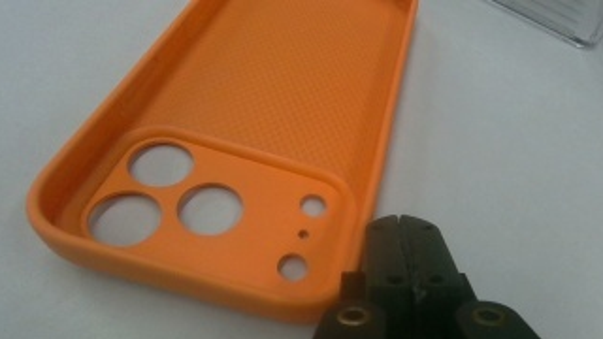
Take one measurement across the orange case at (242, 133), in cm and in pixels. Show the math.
True size ≈ 7.9 cm
Edge pixels: (107, 100), (381, 168)
Size in the image = √((381 − 107)² + (168 − 100)²) = 282 px
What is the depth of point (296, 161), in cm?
12.3
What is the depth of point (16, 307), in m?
0.091
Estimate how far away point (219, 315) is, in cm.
9.9
